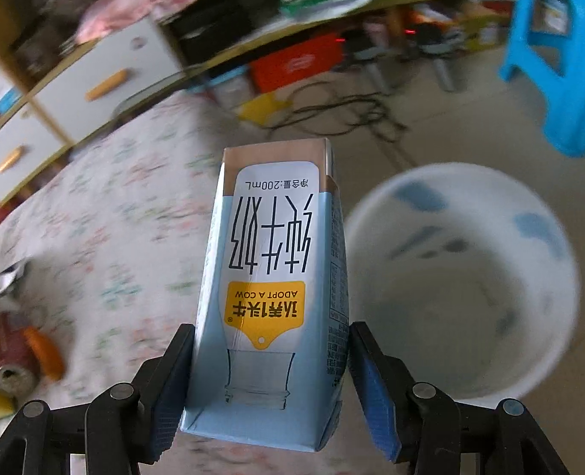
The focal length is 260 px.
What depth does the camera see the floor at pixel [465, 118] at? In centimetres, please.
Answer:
It's 58.5 centimetres away.
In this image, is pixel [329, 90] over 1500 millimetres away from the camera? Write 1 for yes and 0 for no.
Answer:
0
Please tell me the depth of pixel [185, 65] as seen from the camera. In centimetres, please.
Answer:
Pixel [185, 65] sits about 58.2 centimetres away.
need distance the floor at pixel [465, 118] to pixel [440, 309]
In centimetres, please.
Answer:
Estimated: 53.6 centimetres.
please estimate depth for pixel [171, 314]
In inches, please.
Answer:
8.0 inches.
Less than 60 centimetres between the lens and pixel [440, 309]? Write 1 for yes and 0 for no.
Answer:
1
